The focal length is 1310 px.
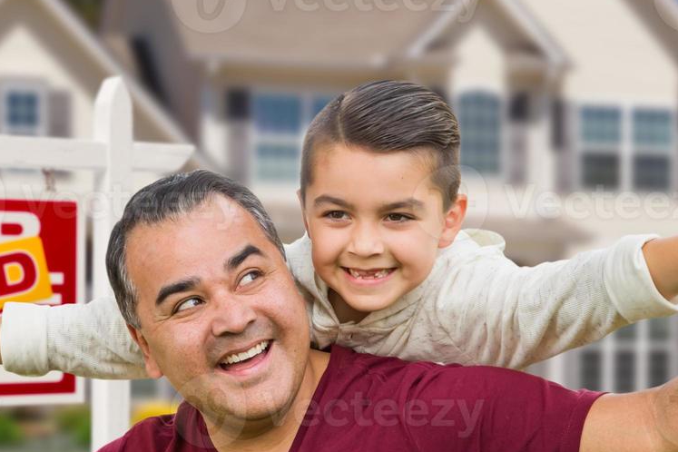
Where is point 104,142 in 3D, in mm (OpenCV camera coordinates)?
(-665, -236, 3704)

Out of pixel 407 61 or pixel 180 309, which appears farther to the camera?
pixel 407 61

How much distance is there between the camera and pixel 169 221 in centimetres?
238

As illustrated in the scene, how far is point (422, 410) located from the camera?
2.26 metres

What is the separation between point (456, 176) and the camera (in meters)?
2.78

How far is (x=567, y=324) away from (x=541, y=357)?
18cm

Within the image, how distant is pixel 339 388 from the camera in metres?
2.38

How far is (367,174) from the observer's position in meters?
2.66

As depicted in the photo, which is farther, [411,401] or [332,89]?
[332,89]

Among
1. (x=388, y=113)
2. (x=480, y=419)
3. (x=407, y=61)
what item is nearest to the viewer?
(x=480, y=419)

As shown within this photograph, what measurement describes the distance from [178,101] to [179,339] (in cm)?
1824

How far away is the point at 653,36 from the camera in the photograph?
69.5 feet

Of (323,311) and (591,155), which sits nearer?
(323,311)

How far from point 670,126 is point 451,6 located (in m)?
4.13

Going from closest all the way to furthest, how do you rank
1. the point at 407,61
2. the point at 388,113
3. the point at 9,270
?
the point at 388,113 → the point at 9,270 → the point at 407,61

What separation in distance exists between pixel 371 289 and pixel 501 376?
442 mm

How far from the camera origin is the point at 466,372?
2289 millimetres

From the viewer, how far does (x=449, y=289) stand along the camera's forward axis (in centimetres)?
261

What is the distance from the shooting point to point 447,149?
2.73 m

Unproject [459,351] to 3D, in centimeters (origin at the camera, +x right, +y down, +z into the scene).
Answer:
(23, 24, 257)

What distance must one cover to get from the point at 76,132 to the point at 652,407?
712 inches

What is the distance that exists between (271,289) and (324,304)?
14.4 inches

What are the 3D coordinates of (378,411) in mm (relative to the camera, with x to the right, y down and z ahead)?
(68, 327, 2320)
